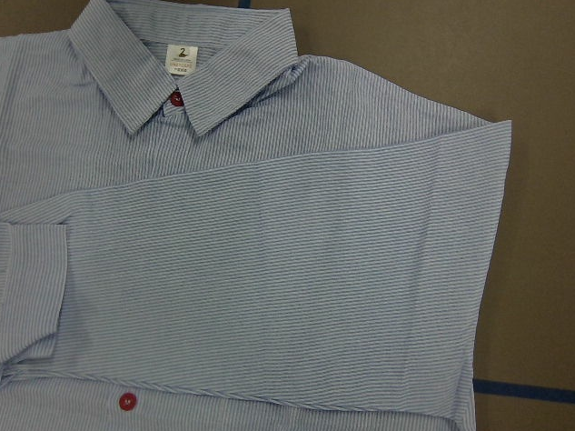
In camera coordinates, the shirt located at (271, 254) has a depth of 32.7 cm.
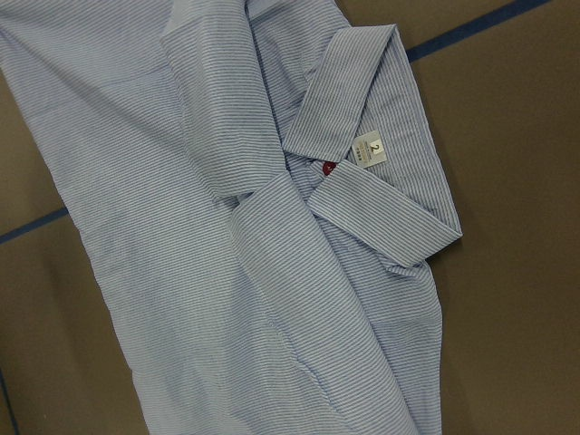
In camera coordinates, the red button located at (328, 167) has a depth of 33.6 cm.
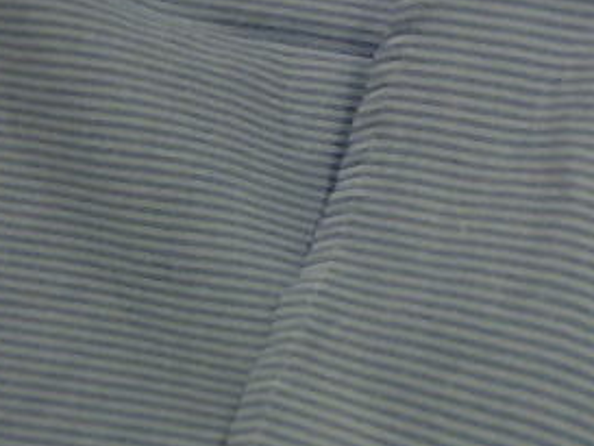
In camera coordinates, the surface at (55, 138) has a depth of 19.6 cm.
